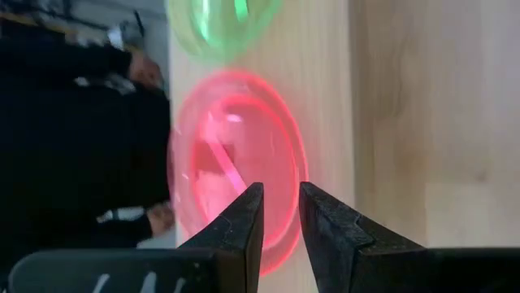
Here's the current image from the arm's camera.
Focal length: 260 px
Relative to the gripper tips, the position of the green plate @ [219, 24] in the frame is higher.
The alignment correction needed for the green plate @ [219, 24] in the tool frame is 0.044 m left and 0.077 m up.
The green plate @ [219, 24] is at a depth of 0.203 m.
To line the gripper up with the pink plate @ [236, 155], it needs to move 0.030 m left.
